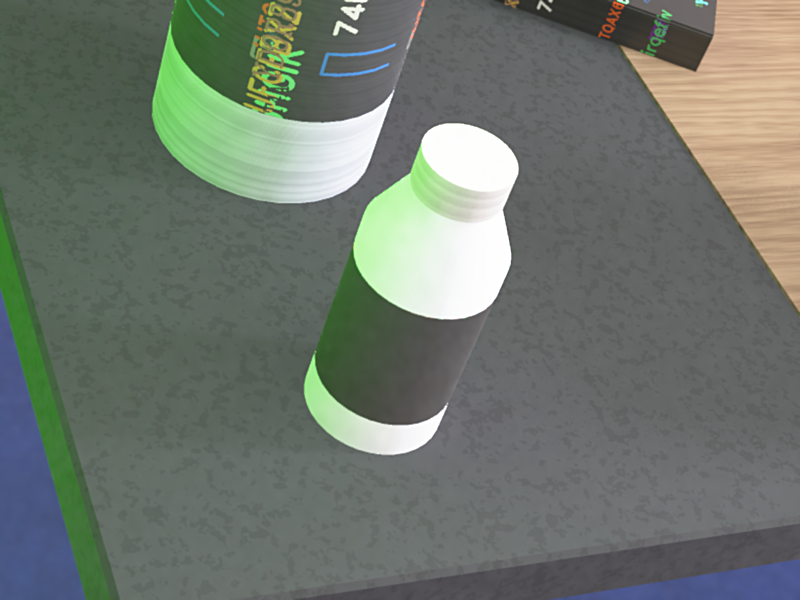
What's the camera depth reading for the bottle seen at [414, 294]?

~50.9 cm.

What distance is the spot at [238, 390] from the camera at?

~56.2 cm.

The spot at [142, 142] — depth?

~63.7 cm.

